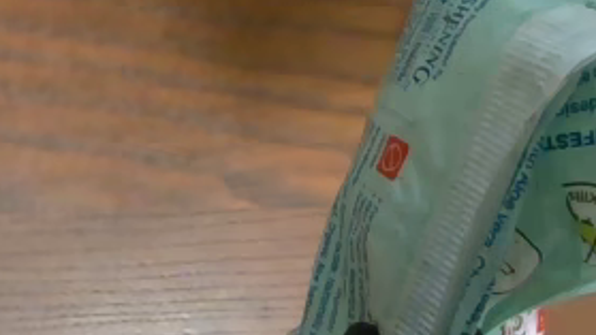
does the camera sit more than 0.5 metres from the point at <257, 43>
no

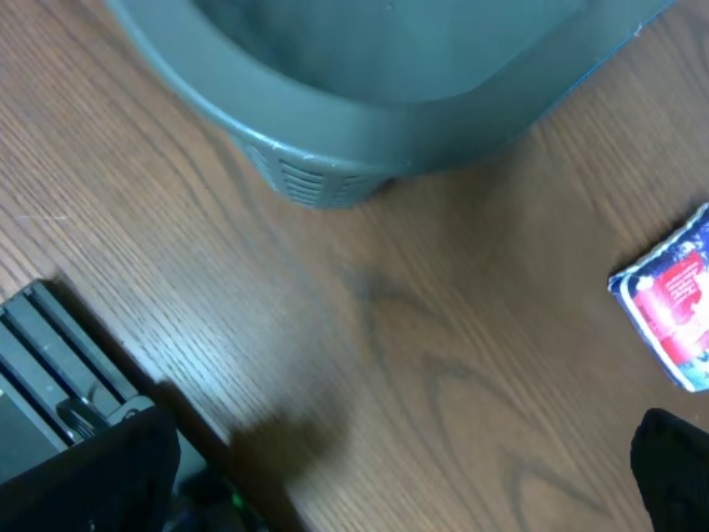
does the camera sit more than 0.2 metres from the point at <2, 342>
yes

